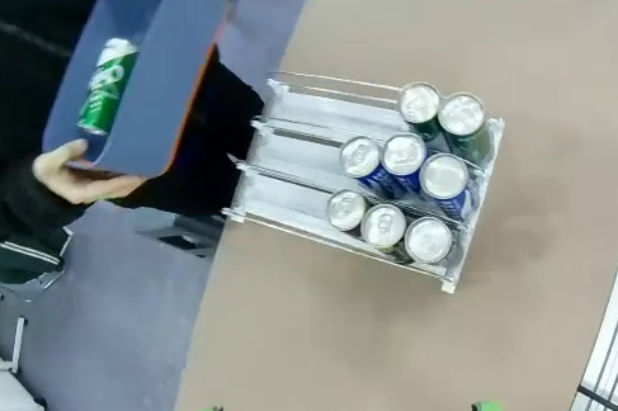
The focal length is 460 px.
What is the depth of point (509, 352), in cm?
57.5
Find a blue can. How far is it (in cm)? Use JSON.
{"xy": [444, 173], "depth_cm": 48.0}
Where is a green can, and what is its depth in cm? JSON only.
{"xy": [462, 116], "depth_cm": 47.8}
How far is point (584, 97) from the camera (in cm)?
55.7
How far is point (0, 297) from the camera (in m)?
2.475
